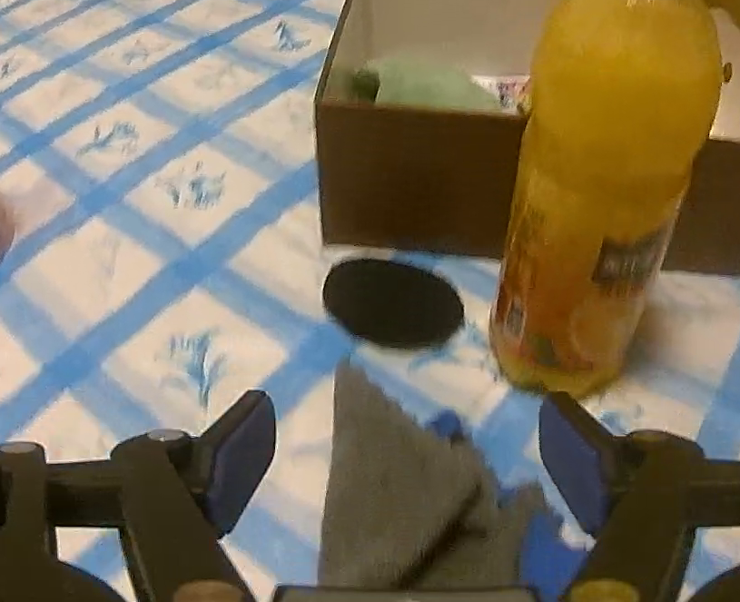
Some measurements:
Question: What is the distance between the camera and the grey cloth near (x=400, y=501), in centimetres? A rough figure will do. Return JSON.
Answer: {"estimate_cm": 30}

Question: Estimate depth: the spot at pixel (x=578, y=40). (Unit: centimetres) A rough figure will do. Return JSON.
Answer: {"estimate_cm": 25}

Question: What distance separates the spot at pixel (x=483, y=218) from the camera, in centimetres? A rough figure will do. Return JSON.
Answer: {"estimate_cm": 43}

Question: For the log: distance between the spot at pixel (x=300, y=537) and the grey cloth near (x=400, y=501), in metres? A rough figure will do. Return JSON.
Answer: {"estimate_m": 0.07}

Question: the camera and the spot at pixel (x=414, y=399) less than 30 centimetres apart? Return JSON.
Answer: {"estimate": false}

